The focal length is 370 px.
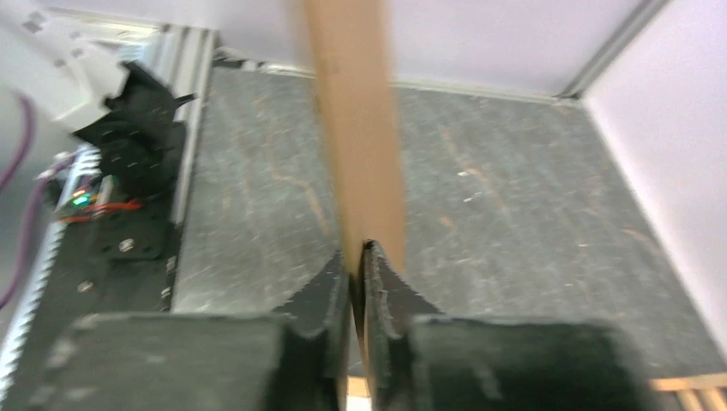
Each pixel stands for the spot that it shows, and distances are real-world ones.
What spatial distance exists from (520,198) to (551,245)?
8.3 cm

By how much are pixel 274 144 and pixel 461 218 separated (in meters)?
0.283

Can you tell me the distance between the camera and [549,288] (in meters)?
0.493

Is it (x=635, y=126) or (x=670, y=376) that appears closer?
(x=670, y=376)

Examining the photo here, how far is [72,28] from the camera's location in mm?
298

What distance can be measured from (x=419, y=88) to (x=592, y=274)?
40.2cm

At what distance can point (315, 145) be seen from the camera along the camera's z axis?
0.538 meters

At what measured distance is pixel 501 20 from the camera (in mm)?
644

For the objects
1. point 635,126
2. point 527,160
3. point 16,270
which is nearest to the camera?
point 16,270

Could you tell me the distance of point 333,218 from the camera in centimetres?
47.9

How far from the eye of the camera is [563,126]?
68.8cm

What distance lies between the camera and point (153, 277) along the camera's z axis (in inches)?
15.41

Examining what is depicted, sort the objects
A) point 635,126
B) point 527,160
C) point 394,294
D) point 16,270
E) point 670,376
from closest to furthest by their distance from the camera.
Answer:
1. point 394,294
2. point 16,270
3. point 670,376
4. point 527,160
5. point 635,126

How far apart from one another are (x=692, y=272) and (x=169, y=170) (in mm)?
748

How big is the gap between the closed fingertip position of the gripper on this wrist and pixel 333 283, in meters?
0.053

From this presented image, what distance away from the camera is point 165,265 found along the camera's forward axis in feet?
1.315

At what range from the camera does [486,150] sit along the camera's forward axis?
60.9cm

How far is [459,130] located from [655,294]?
1.227ft

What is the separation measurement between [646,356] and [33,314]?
0.694 m

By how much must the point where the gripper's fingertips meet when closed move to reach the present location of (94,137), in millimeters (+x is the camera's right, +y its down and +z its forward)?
(-237, -79, 179)

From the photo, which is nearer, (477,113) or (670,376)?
(670,376)

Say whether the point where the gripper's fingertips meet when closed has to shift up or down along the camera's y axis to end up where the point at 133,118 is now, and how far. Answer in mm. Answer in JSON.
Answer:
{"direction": "up", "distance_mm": 94}

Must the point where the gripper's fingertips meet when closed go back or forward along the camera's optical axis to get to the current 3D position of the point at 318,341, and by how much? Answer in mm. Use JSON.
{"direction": "back", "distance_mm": 108}

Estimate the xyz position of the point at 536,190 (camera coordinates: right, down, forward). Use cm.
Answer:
(27.6, -2.6, 58.5)

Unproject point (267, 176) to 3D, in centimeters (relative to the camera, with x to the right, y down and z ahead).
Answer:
(-12.4, -4.0, 49.1)

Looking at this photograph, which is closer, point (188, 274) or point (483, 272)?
point (188, 274)

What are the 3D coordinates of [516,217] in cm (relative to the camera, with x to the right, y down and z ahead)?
(22.9, 1.5, 54.8)
